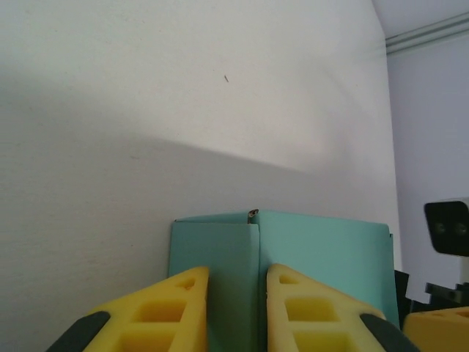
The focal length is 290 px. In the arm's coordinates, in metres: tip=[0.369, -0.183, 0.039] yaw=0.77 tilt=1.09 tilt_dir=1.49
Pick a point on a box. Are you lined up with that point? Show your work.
Box: pixel (344, 253)
Spot straight below the gripper: (177, 274)
Error right in the picture ≈ 0.069 m
Error up in the picture ≈ 0.005 m
Picture right, in the arm's axes = (cos(yaw), sin(yaw)) = (cos(0.77), sin(0.77)) = (0.718, 0.696)
Picture up, in the arm's axes = (-sin(yaw), cos(yaw)) = (-0.696, 0.718)
Move = error right × picture right + error up × picture up = 0.069 × (0.718, 0.696) + 0.005 × (-0.696, 0.718) = (0.046, 0.052) m
Target = tip + move = (0.369, -0.183) + (0.046, 0.052) = (0.415, -0.131) m
Distance to move = √(0.046² + 0.052²) = 0.069 m
Lined up (within 0.02 m)? 0.069 ≥ 0.02, so no
